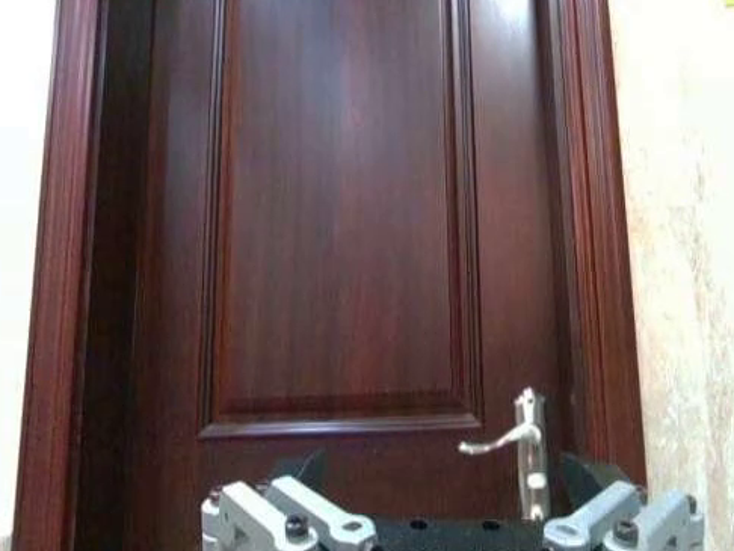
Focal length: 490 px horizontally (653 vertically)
The camera sees the spot at 382,40 at a depth of 81 cm.
Of the spot at 188,311 and the spot at 561,406, the shallower in depth is the spot at 561,406.
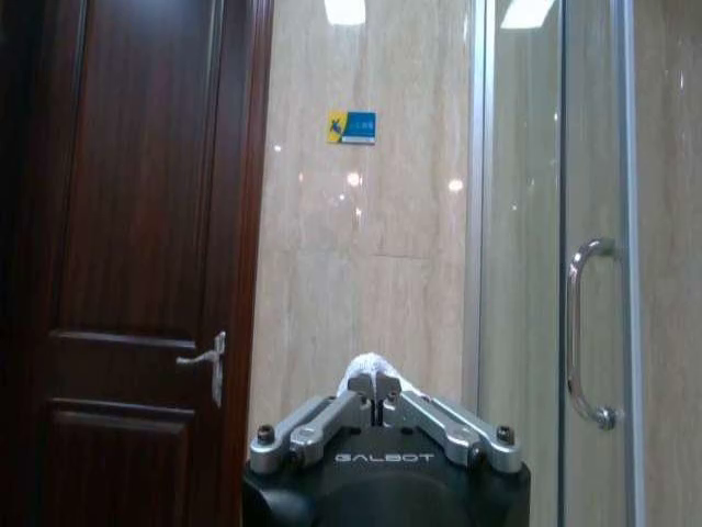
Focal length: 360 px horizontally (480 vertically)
The camera sees the spot at 149,29 at a depth of 103 cm.
Of the spot at 466,64 and the spot at 638,435, the shallower in depth is the spot at 638,435.
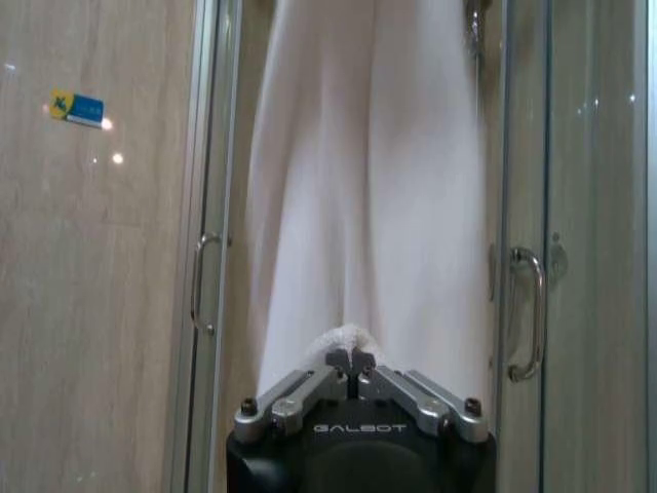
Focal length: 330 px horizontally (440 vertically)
The camera sees the spot at 17,213 at a depth of 86 cm.
